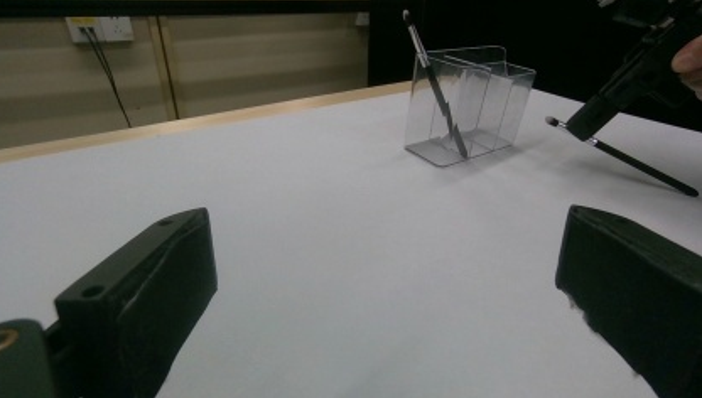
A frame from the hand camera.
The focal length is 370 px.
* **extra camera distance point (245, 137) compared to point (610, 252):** 32.6 cm.
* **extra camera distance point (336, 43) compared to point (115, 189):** 142.4 cm.
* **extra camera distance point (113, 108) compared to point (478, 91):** 91.8 cm.
